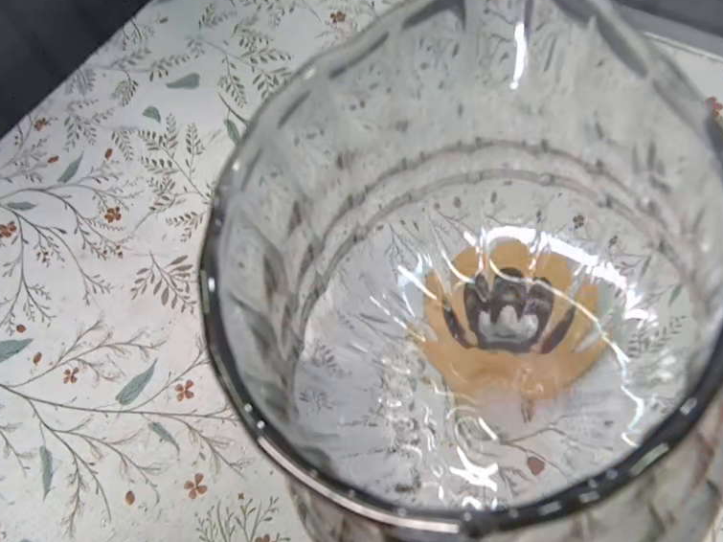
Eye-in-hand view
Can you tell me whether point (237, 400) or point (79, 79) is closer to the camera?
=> point (237, 400)
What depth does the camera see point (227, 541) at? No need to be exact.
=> roughly 370 millimetres
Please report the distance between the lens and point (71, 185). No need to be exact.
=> roughly 550 millimetres
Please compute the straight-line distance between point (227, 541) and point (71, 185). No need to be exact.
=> roughly 316 millimetres
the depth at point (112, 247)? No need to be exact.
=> roughly 506 millimetres
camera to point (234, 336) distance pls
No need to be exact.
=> roughly 100 millimetres
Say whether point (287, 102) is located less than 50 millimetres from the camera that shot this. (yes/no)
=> no
